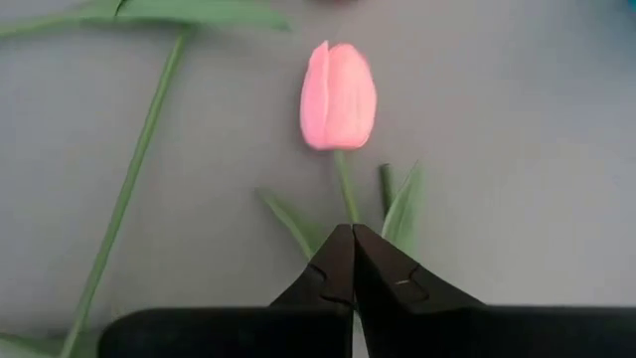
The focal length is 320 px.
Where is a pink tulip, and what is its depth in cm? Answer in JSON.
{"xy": [339, 98], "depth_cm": 13.3}
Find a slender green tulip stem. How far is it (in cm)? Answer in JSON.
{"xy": [175, 56], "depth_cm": 14.7}
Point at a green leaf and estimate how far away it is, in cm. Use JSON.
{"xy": [305, 232], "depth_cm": 15.1}
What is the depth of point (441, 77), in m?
0.160
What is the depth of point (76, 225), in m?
0.145
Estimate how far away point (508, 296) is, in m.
0.163
